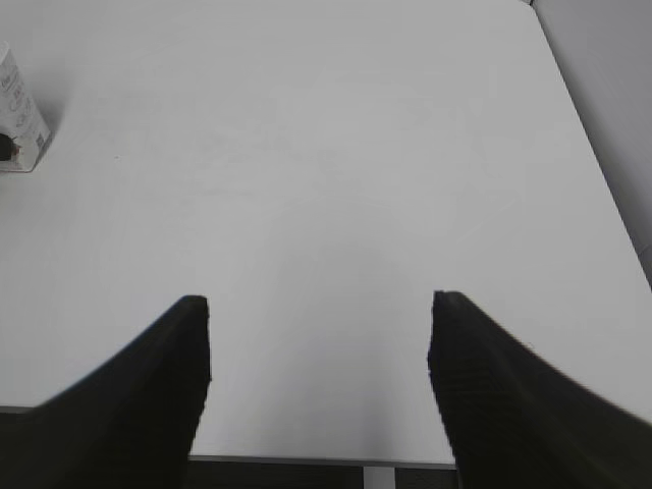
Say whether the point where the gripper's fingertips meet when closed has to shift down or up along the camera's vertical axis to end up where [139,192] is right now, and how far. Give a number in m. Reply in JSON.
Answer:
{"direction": "up", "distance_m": 0.054}

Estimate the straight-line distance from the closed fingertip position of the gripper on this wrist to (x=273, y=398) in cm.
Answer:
24.0

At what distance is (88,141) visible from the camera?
0.46 meters

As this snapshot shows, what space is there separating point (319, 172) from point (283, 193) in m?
0.04

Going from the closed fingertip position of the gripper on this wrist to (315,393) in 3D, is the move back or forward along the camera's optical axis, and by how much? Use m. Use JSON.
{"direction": "forward", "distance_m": 0.224}

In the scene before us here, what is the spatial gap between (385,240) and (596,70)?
0.33 metres

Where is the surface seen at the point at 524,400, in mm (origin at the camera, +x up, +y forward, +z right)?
(-26, 75, 29)

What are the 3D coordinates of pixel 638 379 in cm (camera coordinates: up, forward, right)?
(-11.4, 37.5, 23.1)

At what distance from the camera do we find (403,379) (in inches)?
14.05

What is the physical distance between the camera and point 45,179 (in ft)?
1.40

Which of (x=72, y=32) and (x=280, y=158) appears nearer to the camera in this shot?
(x=280, y=158)

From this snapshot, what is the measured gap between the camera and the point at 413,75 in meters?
0.56

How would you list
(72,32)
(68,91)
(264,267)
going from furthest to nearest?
1. (72,32)
2. (68,91)
3. (264,267)

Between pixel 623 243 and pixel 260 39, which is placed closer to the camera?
pixel 623 243

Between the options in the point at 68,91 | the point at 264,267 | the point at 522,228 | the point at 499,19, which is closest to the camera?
the point at 264,267

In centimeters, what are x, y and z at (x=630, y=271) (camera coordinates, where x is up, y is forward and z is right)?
(-3.9, 43.3, 25.9)

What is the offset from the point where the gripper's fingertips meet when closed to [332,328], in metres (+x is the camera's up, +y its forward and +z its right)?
(-0.052, 0.253, 0.004)

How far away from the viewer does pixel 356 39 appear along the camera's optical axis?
59.5 centimetres

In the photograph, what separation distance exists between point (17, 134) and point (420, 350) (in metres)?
0.36

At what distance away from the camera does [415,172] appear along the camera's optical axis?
0.48 meters

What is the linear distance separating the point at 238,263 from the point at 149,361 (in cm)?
31.4

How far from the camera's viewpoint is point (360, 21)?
616mm

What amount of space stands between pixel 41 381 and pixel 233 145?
250 millimetres

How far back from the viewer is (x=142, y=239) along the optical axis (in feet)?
1.32

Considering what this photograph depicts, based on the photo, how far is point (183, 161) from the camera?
0.46 m

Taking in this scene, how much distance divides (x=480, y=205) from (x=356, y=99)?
0.17m

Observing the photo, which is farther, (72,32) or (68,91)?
(72,32)
